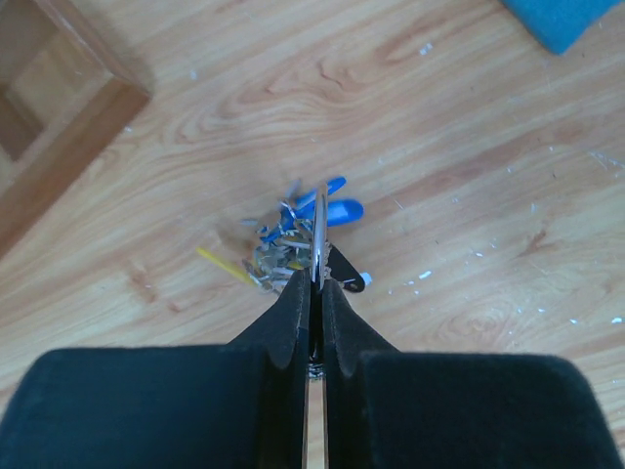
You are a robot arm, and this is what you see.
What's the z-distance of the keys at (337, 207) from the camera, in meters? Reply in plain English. The depth is 0.252m.
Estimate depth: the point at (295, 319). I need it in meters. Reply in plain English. Depth: 0.097m.
